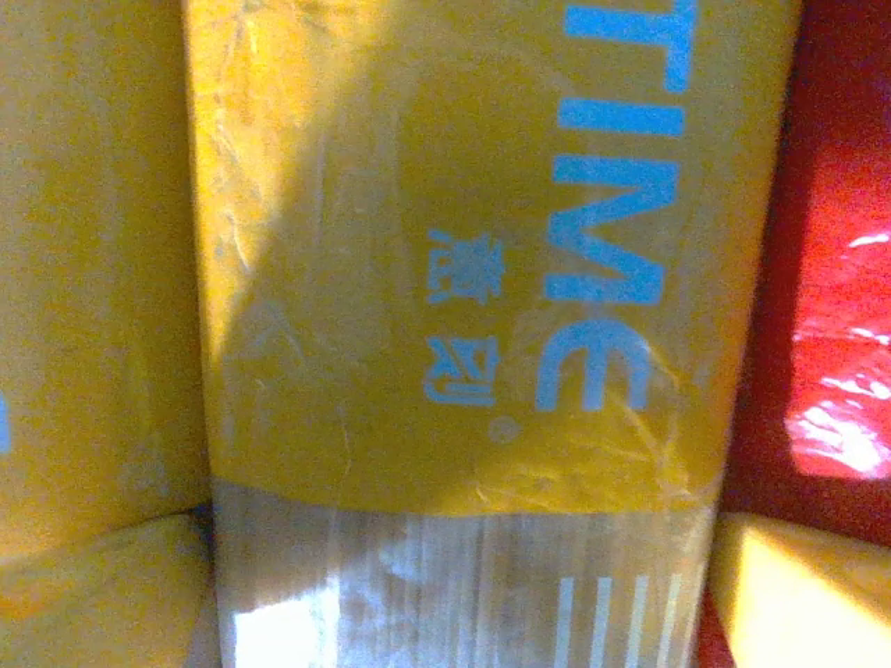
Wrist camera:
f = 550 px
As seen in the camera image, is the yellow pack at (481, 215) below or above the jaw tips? Above.
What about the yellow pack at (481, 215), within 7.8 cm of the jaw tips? Yes.
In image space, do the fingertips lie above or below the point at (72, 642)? Above.
